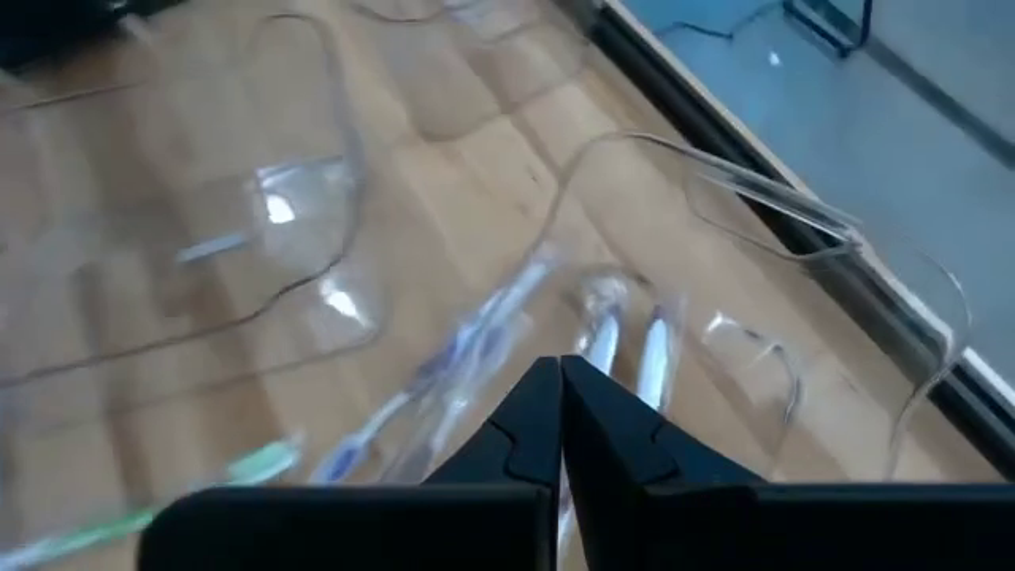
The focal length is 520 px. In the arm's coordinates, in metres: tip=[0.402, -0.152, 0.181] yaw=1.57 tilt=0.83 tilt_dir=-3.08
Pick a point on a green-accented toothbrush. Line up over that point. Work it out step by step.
Green-accented toothbrush: at (270, 460)
Going straight down, the gripper lands at: (564, 477)
Gap right in the image ≈ -0.157 m
Gap up in the image ≈ 0.008 m
Image right, in the arm's axes = (cos(yaw), sin(yaw)) = (cos(1.57), sin(1.57)) = (0.001, 1.000)
Image up, in the arm's axes = (-sin(yaw), cos(yaw)) = (-1.000, 0.001)
Move = gap right · image right + gap up · image up = -0.157 · (0.001, 1.000) + 0.008 · (-1.000, 0.001) = (-0.008, -0.157) m
Target = tip + move = (0.402, -0.152) + (-0.008, -0.157) = (0.394, -0.309) m
Distance to move = √((-0.008)² + (-0.157)²) = 0.157 m
Lined up before the move (within 0.02 m)? 0.157 ≥ 0.02, so no
